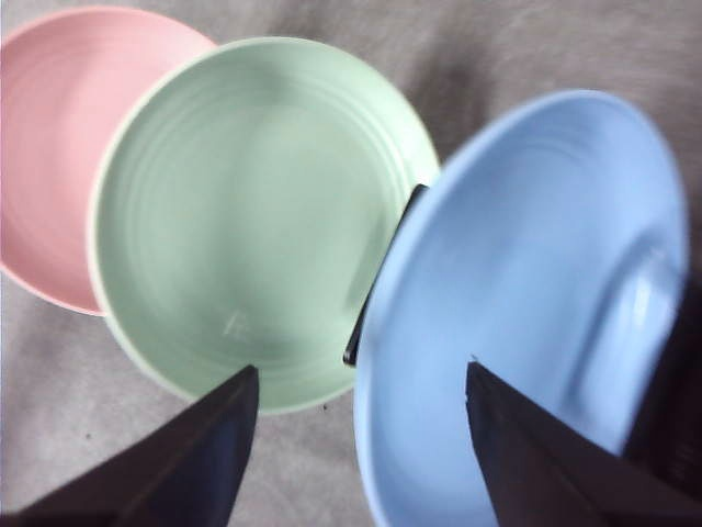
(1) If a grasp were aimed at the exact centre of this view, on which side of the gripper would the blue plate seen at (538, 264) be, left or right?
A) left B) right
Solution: B
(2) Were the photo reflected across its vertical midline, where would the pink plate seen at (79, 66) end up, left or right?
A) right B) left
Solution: A
